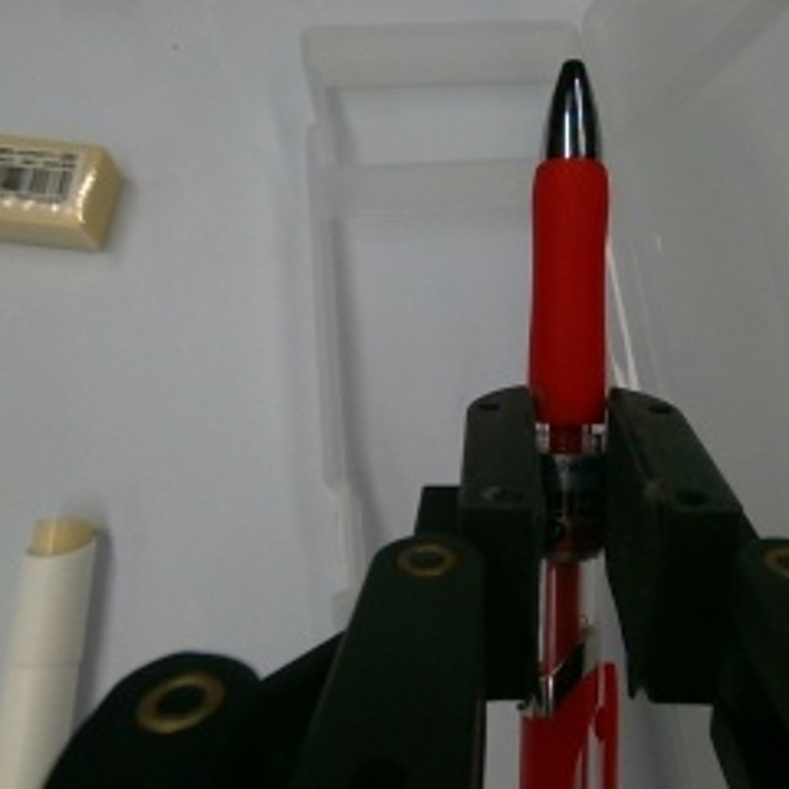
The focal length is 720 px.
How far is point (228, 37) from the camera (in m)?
0.199
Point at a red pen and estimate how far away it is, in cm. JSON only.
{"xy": [570, 715], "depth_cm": 8.1}
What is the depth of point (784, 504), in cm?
17.0
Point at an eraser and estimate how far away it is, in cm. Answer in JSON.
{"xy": [27, 189], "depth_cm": 16.5}
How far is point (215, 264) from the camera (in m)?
0.177
